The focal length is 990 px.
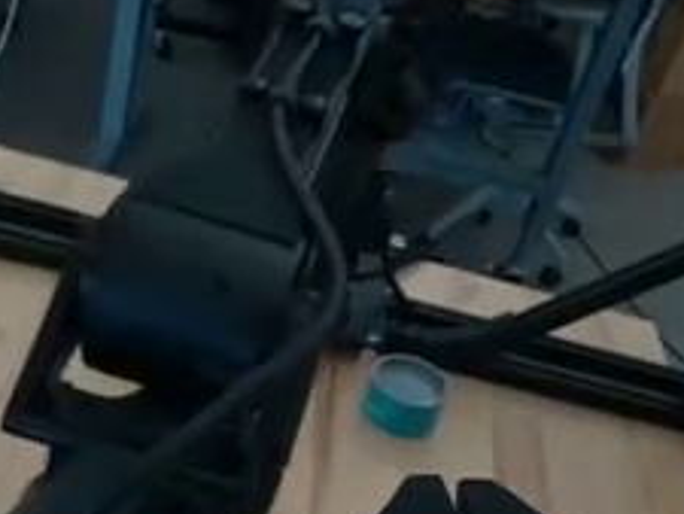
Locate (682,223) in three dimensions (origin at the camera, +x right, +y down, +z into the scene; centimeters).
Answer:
(119.5, -11.3, 343.7)

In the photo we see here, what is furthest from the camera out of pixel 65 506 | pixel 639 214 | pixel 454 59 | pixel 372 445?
pixel 639 214

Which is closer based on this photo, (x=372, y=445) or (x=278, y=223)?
(x=278, y=223)

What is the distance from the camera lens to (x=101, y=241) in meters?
0.304

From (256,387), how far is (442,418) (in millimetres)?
535

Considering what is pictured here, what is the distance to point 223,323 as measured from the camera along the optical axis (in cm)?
29.5

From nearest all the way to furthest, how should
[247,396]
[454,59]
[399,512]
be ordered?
1. [399,512]
2. [247,396]
3. [454,59]

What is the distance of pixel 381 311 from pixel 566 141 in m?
1.811

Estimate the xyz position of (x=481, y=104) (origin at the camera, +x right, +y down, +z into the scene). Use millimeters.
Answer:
(380, -403, 2703)

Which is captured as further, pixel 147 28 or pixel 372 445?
pixel 147 28

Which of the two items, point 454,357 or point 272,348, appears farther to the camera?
point 454,357

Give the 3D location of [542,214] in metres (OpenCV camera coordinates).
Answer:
(0.545, -0.111, 2.678)

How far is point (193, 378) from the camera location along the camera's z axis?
0.300 metres

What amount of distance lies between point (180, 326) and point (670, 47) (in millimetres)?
3606

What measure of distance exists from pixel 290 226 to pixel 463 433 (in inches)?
20.20

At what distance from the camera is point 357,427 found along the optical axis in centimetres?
76.6

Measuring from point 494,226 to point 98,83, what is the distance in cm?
132.2

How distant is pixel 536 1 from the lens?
102.64 inches

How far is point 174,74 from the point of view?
3336mm

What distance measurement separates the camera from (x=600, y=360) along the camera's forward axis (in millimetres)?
914

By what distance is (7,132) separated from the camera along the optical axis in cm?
278.2

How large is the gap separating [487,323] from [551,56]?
2.066m

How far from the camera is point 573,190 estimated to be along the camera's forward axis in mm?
3420
